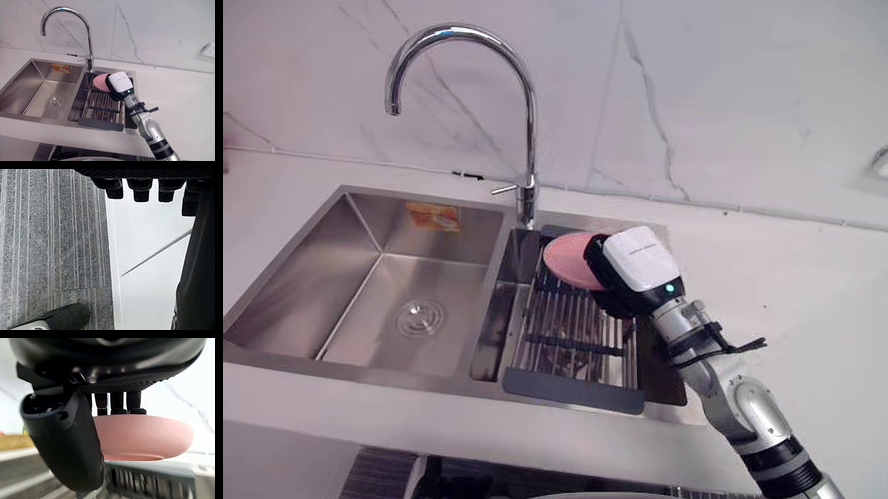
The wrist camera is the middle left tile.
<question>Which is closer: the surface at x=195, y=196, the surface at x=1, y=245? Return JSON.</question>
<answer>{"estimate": "surface at x=195, y=196"}</answer>
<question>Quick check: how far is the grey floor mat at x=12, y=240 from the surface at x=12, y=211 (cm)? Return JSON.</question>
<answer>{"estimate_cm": 7.8}</answer>
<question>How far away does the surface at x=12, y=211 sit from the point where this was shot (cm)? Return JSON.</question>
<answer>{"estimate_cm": 61.0}</answer>
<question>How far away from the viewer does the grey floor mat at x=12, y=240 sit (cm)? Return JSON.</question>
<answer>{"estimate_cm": 59.3}</answer>
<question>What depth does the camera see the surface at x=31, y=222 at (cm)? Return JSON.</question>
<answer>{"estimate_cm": 61.1}</answer>
